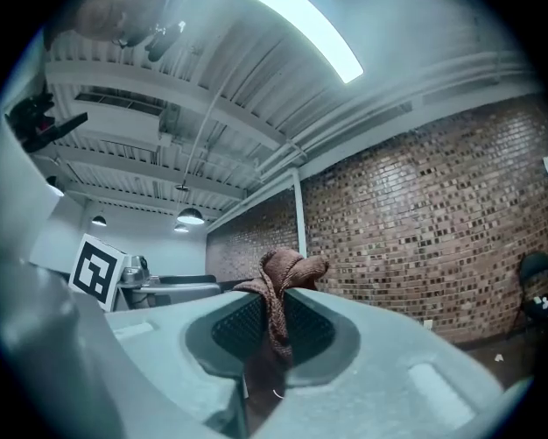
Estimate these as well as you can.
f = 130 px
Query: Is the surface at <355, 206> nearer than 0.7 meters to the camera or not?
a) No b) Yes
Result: a
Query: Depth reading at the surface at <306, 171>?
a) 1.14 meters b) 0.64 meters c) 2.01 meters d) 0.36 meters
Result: c
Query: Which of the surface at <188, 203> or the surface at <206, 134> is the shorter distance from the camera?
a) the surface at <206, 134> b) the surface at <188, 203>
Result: a
